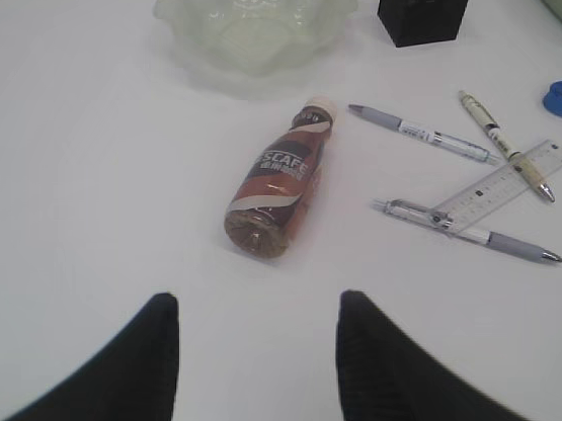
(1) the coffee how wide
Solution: approximately 0.054 meters
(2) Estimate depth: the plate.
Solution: approximately 0.615 meters
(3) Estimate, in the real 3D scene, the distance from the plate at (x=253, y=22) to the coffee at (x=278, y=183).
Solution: approximately 0.309 meters
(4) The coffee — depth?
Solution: approximately 0.384 meters
